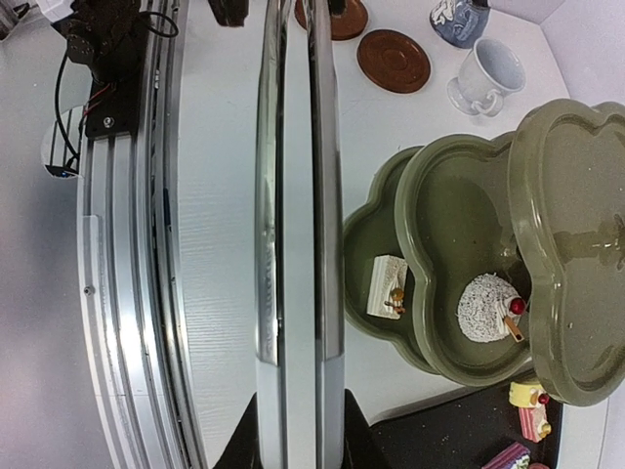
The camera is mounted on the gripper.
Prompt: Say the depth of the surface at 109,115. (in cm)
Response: 34.1 centimeters

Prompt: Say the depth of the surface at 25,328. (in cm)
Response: 30.1 centimeters

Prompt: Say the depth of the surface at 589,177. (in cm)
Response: 15.1 centimeters

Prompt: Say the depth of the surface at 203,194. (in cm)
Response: 36.6 centimeters

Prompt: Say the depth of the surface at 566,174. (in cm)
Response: 14.8 centimeters

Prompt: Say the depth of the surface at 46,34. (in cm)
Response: 35.6 centimeters

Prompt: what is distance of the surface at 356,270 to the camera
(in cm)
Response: 37.2 centimeters

